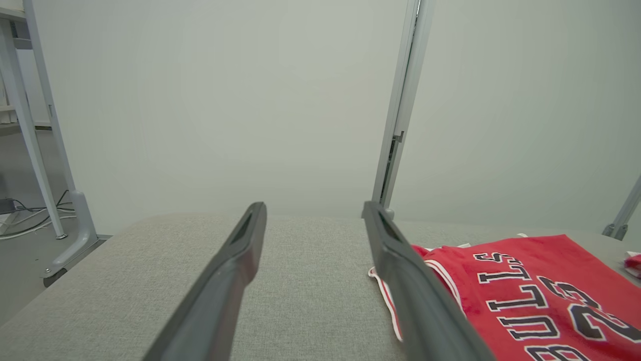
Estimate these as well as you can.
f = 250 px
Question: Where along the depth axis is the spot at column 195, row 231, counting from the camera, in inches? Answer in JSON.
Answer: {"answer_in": 15.6}

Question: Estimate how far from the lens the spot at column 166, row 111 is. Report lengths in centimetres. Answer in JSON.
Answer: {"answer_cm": 67.8}

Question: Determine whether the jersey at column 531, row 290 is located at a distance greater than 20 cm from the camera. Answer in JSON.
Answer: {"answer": true}

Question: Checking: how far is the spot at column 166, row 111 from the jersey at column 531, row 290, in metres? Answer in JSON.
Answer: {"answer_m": 0.857}

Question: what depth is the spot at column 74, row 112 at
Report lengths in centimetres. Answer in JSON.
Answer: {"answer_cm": 65.4}

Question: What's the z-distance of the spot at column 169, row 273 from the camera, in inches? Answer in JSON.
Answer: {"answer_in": 11.9}

